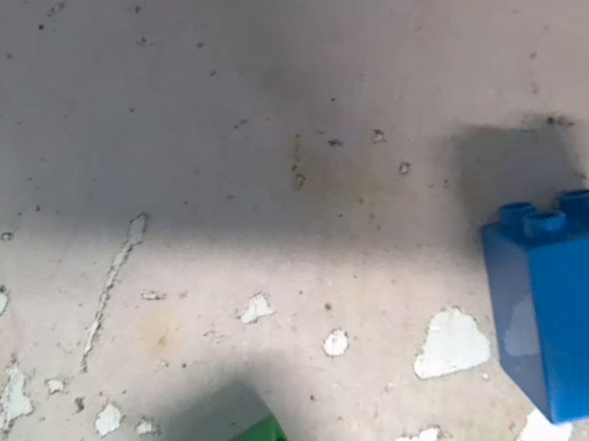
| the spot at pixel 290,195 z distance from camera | 16 centimeters |
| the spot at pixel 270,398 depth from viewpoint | 17 centimeters |
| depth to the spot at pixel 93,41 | 15 centimeters |
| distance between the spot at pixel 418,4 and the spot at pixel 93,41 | 8 centimeters |
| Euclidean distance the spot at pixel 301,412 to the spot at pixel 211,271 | 4 centimeters |
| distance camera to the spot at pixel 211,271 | 16 centimeters |
